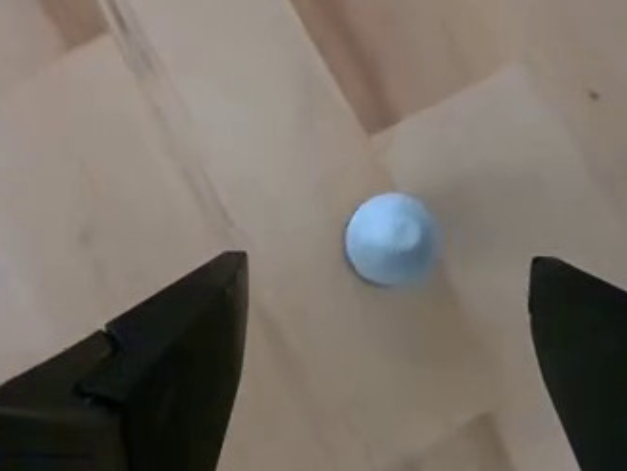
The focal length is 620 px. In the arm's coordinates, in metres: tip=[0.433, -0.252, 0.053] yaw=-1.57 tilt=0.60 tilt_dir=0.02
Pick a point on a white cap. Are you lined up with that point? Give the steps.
White cap: at (392, 236)
Going straight down, the gripper lands at: (390, 300)
Offset right in the image ≈ -0.002 m
Offset up in the image ≈ 0.008 m
Image right, in the arm's axes = (cos(yaw), sin(yaw)) = (cos(-1.57), sin(-1.57)) = (0.001, -1.000)
Image up, in the arm's axes = (-sin(yaw), cos(yaw)) = (1.000, 0.001)
Move = offset right · image right + offset up · image up = -0.002 · (0.001, -1.000) + 0.008 · (1.000, 0.001) = (0.008, 0.002) m
Target = tip + move = (0.433, -0.252) + (0.008, 0.002) = (0.441, -0.250) m
Distance to move = √(0.008² + 0.002²) = 0.008 m
Lined up (within 0.02 m)? 0.008 < 0.02, so yes
